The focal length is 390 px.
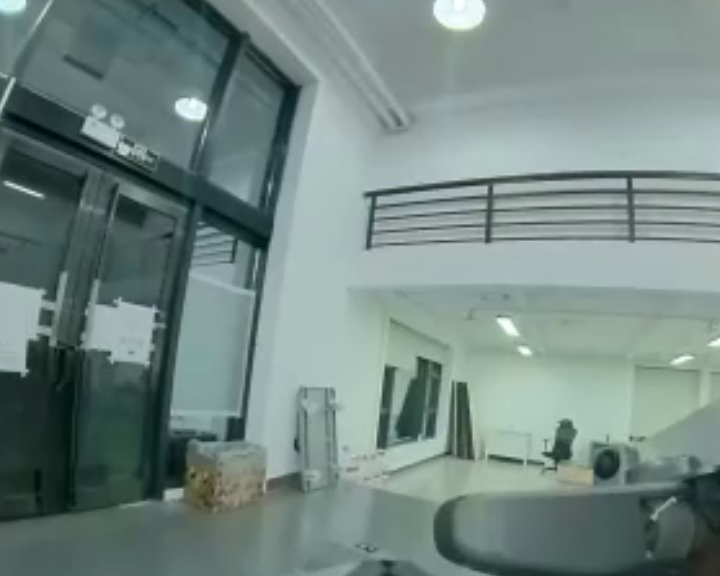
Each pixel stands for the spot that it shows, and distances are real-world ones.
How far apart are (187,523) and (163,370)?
1.159 m

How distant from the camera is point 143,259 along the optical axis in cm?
275.7

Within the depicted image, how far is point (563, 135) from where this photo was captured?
12.690 ft

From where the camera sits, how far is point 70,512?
201.1cm

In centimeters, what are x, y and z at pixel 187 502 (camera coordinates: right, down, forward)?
(-142.1, 165.1, 267.1)

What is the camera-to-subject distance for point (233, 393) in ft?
11.456

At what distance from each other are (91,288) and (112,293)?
15.6 cm

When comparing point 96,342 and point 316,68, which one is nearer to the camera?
point 96,342

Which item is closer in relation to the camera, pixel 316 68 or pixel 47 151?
pixel 47 151

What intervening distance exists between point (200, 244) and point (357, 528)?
2700 mm

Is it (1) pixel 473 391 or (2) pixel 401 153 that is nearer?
(2) pixel 401 153

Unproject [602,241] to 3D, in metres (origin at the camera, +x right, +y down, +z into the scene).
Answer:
(2.194, -0.500, 3.242)

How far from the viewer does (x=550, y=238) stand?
11.673ft

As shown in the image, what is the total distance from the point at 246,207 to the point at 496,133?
2873 mm

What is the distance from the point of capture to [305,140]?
13.332 feet

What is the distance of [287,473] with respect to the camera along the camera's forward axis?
3.544m

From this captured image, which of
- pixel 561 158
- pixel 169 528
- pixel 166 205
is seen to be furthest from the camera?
pixel 561 158

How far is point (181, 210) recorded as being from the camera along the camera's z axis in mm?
3056

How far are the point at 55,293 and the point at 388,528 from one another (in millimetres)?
2915

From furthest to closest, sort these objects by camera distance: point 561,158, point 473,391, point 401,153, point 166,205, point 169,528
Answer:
1. point 473,391
2. point 401,153
3. point 561,158
4. point 166,205
5. point 169,528

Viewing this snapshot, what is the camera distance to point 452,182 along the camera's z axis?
432.3 cm

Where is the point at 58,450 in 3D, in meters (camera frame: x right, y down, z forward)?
(-1.993, 0.957, 2.048)

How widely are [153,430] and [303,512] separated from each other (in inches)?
53.94
